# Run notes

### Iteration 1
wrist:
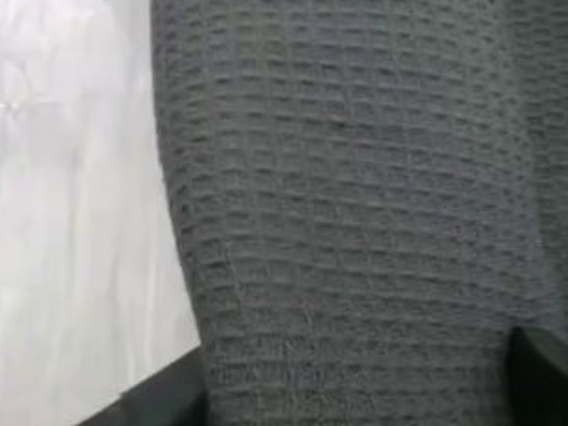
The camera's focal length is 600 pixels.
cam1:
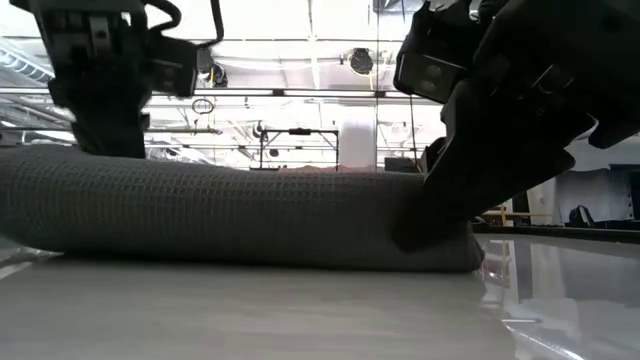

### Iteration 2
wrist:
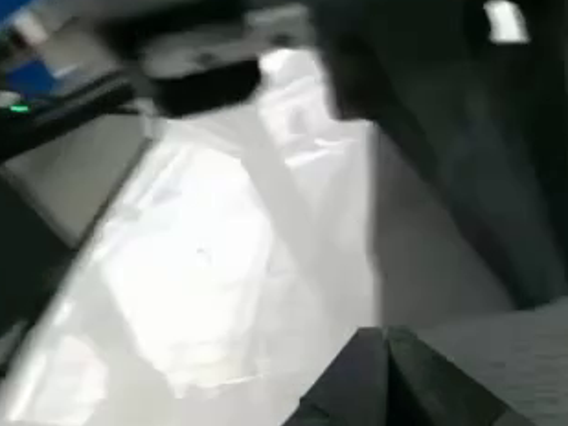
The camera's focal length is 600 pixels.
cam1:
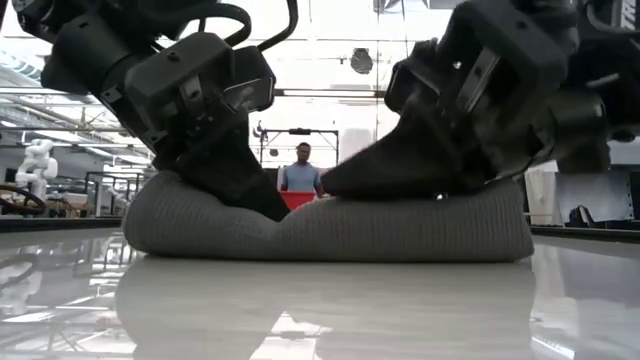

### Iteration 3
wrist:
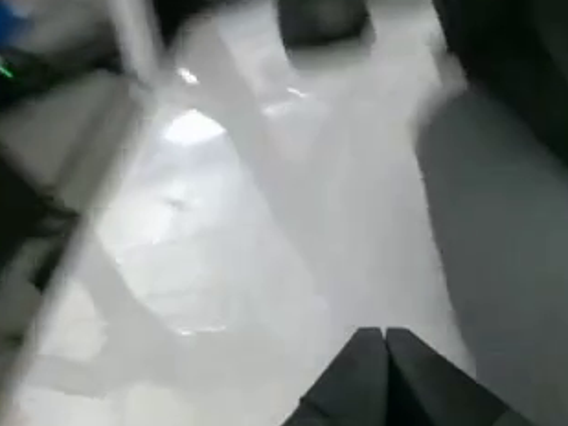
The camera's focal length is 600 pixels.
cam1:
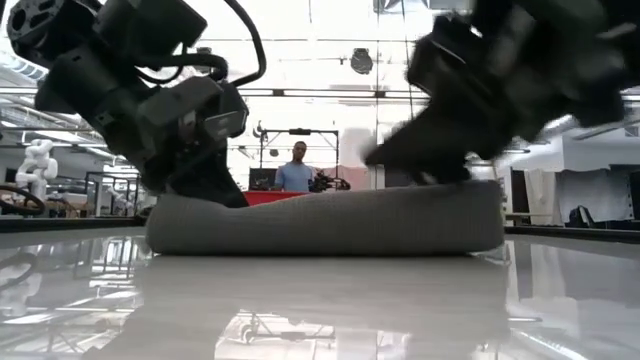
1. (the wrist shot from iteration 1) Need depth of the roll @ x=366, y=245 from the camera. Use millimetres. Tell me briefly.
Close to 97 mm.
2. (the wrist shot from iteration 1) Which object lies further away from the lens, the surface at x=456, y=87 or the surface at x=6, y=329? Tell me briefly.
The surface at x=6, y=329, it's more distant.
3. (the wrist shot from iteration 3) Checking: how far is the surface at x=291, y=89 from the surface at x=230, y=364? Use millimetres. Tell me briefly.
About 190 mm apart.
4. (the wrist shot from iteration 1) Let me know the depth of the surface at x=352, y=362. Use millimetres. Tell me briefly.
Around 90 mm.
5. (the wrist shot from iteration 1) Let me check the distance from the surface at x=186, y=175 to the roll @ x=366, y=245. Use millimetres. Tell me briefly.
Roughly 32 mm.
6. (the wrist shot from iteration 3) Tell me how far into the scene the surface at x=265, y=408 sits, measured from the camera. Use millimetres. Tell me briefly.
Maybe 197 mm.
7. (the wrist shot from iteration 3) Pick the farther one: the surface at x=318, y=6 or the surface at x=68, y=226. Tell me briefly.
My answer is the surface at x=68, y=226.
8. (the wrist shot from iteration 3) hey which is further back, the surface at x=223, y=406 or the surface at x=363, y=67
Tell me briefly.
I think the surface at x=363, y=67.
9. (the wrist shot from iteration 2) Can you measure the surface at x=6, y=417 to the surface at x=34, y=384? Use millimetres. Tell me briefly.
Best guess: 17 mm.
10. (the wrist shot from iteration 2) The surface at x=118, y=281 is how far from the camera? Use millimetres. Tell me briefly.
About 299 mm from the camera.
